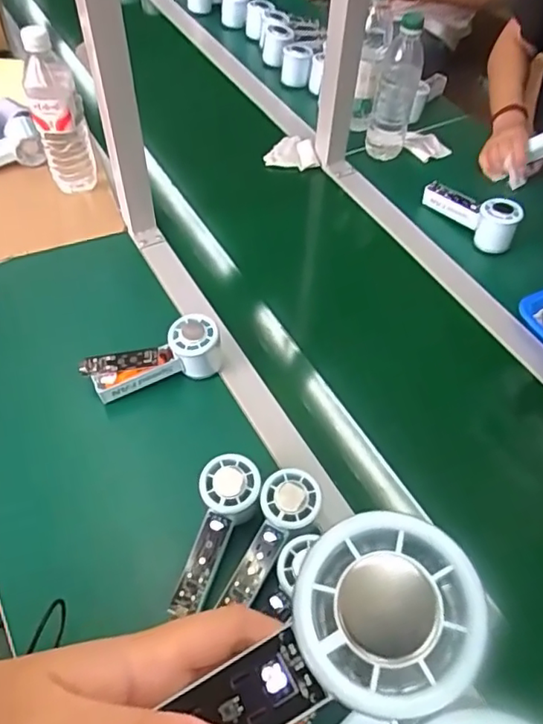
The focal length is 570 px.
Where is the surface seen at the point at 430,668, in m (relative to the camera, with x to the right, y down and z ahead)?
(0.046, 0.088, 0.165)

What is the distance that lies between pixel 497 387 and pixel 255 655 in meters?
0.68

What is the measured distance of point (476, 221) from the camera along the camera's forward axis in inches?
32.21

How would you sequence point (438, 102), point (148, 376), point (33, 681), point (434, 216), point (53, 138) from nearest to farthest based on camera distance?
point (33, 681) < point (148, 376) < point (53, 138) < point (434, 216) < point (438, 102)

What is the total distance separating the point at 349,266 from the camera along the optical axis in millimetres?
1160

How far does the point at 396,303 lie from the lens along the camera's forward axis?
3.761 feet

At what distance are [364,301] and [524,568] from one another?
61.1 centimetres

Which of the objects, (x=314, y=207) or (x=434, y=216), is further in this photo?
(x=314, y=207)

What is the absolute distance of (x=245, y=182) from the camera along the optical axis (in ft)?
3.15

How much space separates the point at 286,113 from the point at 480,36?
0.80 meters

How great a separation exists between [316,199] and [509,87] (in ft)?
1.56

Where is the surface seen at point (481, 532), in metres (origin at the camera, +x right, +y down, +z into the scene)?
(0.279, 0.226, 0.759)

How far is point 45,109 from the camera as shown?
74.1 centimetres

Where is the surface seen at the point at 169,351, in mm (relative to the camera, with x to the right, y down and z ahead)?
(-114, -12, 639)

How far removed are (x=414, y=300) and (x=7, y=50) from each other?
0.88 metres

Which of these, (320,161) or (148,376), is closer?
(148,376)

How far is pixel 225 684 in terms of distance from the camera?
0.18 meters

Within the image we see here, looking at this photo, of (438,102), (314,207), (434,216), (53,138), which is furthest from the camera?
(438,102)

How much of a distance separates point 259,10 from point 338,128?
427 mm

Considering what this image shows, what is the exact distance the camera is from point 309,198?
95.3 cm

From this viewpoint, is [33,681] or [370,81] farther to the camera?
[370,81]

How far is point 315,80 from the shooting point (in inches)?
41.97

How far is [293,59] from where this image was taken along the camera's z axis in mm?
1045
